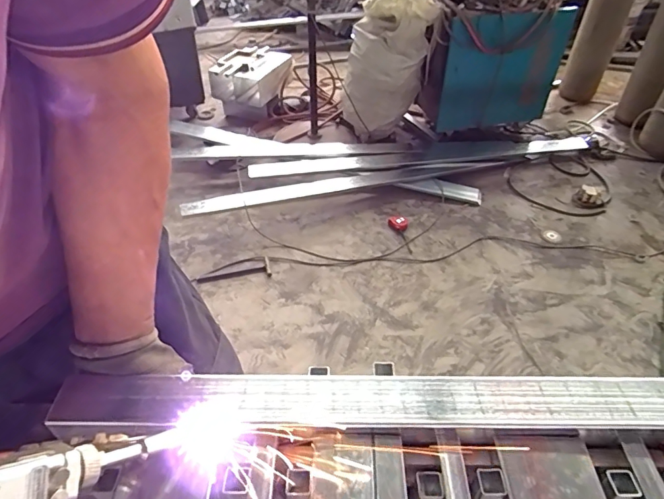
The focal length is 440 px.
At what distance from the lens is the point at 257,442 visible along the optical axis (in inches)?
15.14

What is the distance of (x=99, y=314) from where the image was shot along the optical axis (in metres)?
0.417

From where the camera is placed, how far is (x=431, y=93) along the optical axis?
7.385ft

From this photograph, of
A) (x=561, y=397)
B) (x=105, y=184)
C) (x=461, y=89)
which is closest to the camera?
(x=105, y=184)

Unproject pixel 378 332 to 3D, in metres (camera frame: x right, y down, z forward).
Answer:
(0.156, 0.274, 1.471)

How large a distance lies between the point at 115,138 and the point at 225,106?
231.3 centimetres

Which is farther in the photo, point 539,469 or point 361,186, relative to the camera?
point 361,186

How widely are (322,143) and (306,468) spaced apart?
1974 millimetres

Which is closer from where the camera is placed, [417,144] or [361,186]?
[361,186]

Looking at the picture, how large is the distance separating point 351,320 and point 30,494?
125.8cm

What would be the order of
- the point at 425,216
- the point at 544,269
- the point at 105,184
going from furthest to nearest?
1. the point at 425,216
2. the point at 544,269
3. the point at 105,184

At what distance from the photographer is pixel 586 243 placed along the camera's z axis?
69.75 inches

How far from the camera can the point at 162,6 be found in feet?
0.847

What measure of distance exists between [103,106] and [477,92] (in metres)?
2.053

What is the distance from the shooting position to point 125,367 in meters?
0.428

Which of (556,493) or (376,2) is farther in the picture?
(376,2)

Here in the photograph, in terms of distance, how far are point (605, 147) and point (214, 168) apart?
196.3cm

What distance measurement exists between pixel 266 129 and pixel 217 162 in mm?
433

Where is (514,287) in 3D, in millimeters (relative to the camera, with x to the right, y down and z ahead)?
(661, 137, 1597)

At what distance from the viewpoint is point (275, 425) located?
392mm

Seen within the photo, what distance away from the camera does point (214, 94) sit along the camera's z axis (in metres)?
2.309

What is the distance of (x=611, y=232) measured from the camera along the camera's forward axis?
71.63 inches

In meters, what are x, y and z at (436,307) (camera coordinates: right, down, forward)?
(0.362, 0.199, 1.529)
